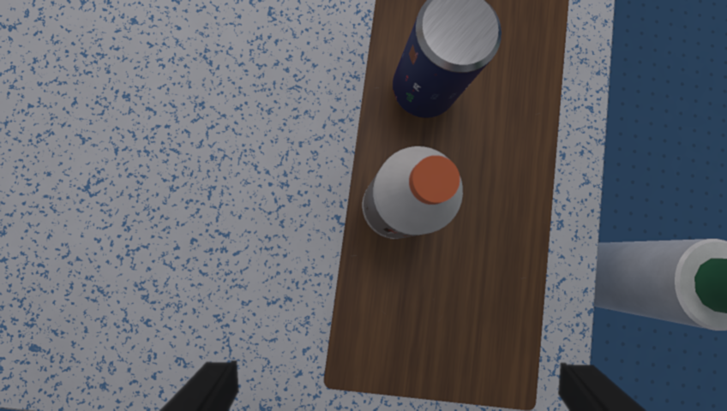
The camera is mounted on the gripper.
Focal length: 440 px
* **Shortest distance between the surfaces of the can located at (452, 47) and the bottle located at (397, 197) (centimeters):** 5.9 centimeters
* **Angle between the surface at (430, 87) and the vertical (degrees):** 0 degrees
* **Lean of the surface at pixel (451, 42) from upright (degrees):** 90 degrees
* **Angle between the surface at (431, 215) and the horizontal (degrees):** 59 degrees
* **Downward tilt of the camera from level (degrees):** 82 degrees
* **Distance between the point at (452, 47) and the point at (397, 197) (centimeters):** 12.2 centimeters
